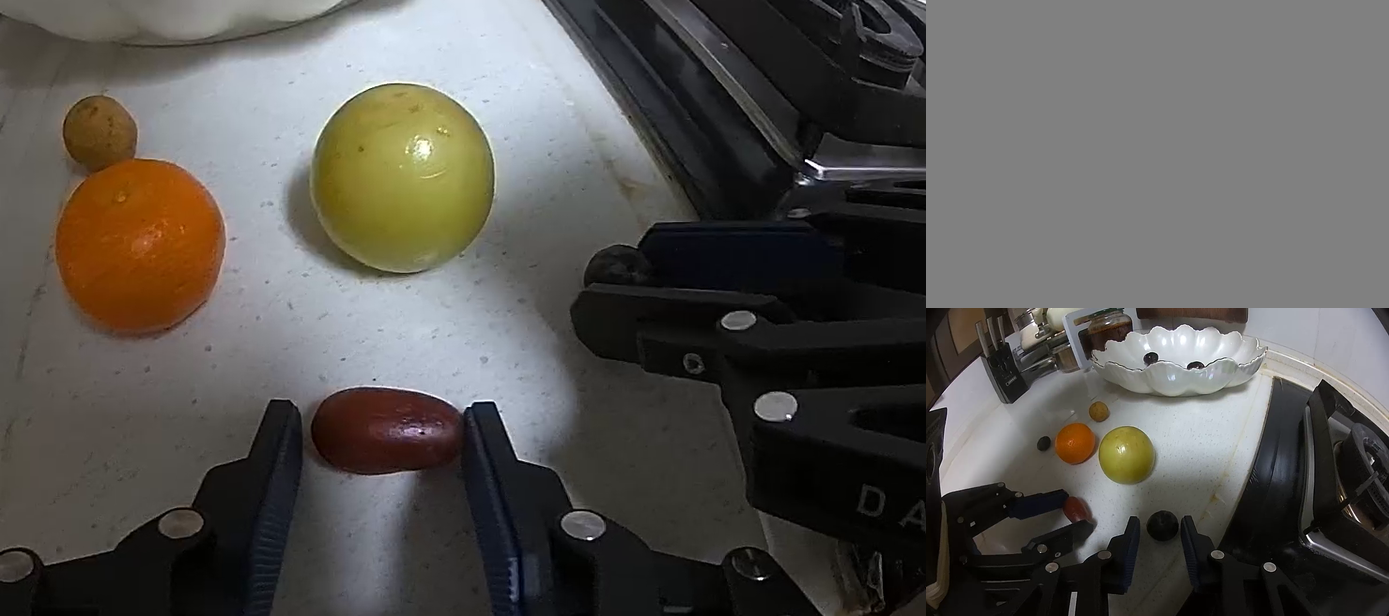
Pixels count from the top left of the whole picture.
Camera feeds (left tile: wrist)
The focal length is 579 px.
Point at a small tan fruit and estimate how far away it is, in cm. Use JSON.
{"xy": [100, 134], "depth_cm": 16.9}
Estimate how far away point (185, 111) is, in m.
0.203
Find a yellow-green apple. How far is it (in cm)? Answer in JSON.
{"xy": [402, 178], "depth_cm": 13.0}
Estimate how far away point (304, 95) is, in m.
0.207
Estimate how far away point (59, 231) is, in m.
0.127
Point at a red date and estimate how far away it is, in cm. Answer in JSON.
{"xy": [387, 429], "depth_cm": 11.5}
